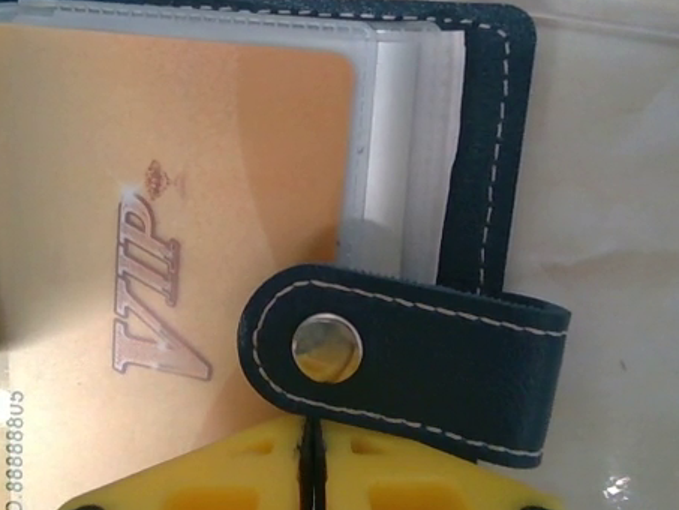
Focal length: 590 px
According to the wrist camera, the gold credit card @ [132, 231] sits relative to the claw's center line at 3.3 centimetres up.
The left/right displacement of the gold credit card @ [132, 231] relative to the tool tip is 2.7 centimetres to the left.
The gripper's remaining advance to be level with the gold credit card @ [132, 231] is 1.0 centimetres.
